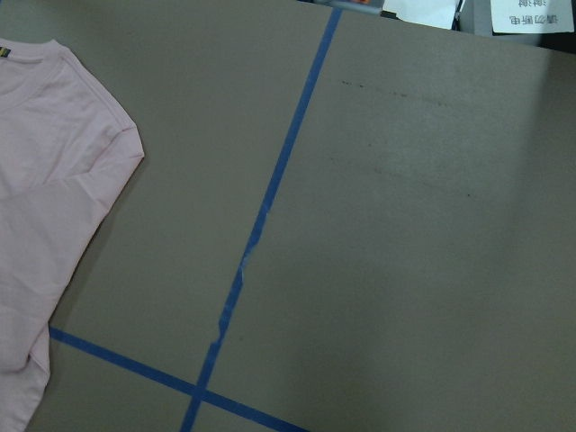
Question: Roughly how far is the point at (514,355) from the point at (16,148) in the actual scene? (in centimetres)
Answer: 53.2 centimeters

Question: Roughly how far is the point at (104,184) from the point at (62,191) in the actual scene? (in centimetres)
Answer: 4.8 centimeters

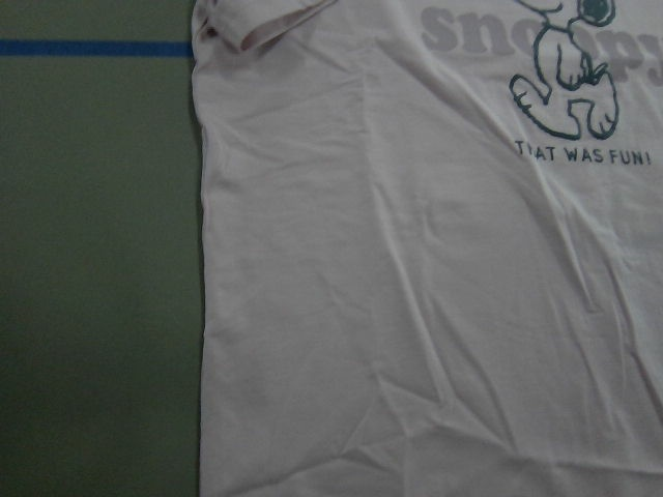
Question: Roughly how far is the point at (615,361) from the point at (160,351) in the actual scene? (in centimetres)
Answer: 25.7 centimeters

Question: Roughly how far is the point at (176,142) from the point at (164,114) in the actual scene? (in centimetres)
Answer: 1.8 centimeters

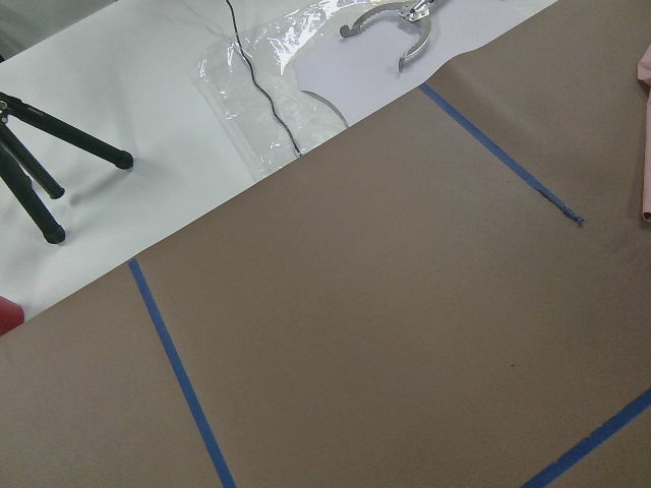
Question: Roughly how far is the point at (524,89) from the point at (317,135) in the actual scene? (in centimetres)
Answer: 29.0 centimeters

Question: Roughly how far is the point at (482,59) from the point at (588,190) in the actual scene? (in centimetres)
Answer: 21.7 centimeters

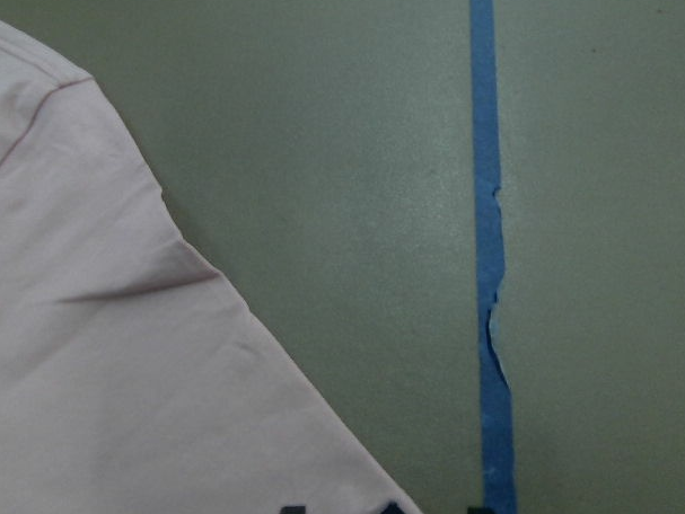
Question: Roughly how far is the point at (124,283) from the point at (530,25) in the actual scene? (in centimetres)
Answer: 19.6 centimeters

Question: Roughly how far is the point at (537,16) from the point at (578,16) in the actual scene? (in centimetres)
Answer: 1.7 centimeters

